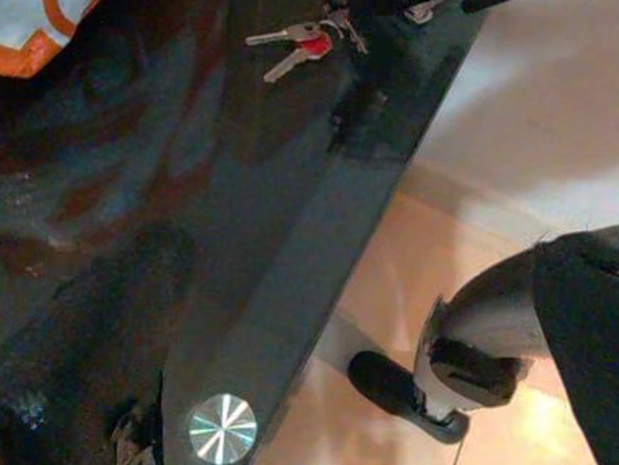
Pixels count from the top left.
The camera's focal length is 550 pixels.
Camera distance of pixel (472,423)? 78.7 cm.
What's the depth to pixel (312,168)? 30.1 cm.
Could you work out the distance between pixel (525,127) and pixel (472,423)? 42.1 cm.
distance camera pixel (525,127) 75.1 cm.
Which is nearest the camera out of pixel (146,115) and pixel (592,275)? Pixel (592,275).
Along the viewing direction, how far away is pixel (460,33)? 34.7 cm.
